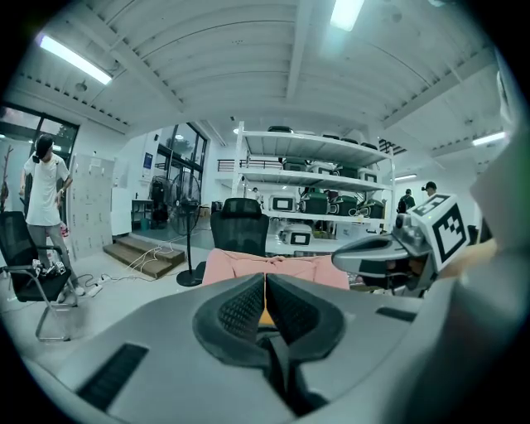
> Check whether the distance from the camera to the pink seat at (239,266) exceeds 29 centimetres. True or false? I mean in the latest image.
True.
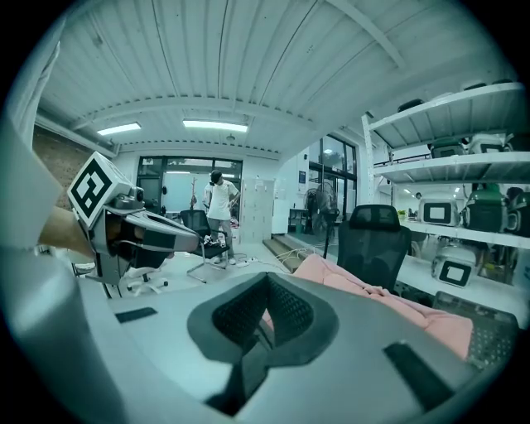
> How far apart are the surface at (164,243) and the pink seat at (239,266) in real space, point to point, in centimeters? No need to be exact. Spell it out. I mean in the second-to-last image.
Two hundred forty centimetres.
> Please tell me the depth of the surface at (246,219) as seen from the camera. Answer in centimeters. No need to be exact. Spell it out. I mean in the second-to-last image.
One hundred twelve centimetres.
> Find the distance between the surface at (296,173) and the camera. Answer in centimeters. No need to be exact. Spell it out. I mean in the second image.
Four hundred forty-two centimetres.
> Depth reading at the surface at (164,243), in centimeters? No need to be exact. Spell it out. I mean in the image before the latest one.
Two hundred three centimetres.
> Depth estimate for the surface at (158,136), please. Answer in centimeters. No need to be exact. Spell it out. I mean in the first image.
Three hundred centimetres.
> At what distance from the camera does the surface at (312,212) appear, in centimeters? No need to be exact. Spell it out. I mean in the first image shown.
One hundred thirty-nine centimetres.
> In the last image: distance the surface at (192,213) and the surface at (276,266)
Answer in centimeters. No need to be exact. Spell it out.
One hundred seventy-six centimetres.
